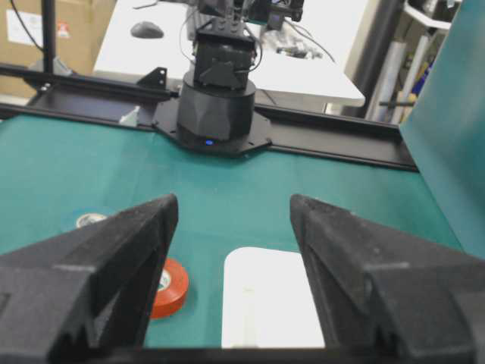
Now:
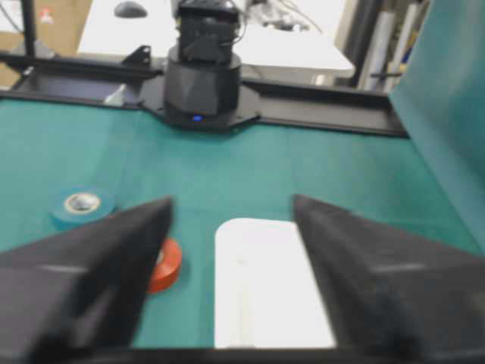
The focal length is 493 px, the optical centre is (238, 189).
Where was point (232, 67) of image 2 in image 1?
[246, 93]
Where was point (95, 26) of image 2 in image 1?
[112, 45]
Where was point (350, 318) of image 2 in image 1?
on the gripper
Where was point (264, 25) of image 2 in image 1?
[278, 51]
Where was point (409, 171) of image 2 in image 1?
[418, 205]
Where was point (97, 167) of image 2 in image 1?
[109, 188]
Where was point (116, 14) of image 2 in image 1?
[132, 34]
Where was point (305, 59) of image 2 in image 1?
[316, 87]
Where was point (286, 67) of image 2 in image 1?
[297, 93]
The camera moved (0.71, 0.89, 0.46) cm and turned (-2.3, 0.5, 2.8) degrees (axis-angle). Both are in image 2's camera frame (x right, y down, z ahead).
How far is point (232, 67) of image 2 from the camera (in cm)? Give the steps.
In image 1: (246, 93)
Lens distortion: small
Without the rotation = (246, 93) rotated by (2.3, -0.5, -2.8) degrees = (237, 72)
Parallax in x = 237 − 232 = 5 px, too small to triangulate
Estimated depth ≈ 79.9 cm
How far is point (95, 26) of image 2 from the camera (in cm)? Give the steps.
In image 1: (112, 45)
Lens distortion: small
Without the rotation = (112, 45) rotated by (2.3, -0.5, -2.8) degrees = (98, 29)
Parallax in x = 98 − 95 = 3 px, too small to triangulate
Estimated depth ≈ 147.0 cm
